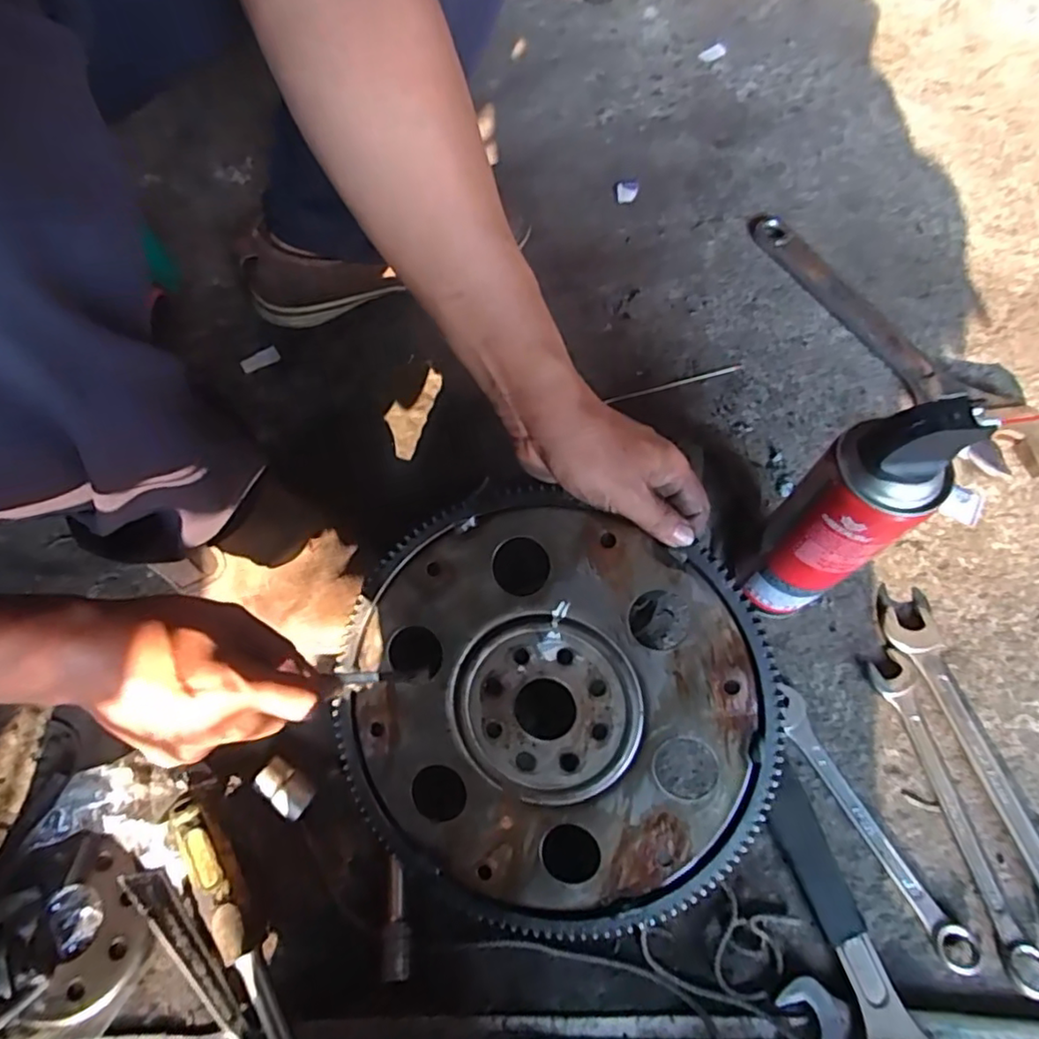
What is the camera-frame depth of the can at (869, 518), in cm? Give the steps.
Edge pixels: (741, 590), (982, 405)
True span parallel to the image plane ≈ 20.0 cm
Span in the image = sqrt((982 - 741)^2 + (590 - 405)^2) = 304 px
Focal length ≈ 620 px
Distance from the camera = focal length * true span / span in the image = 620 * 20.0 / 304 = 40.8 cm
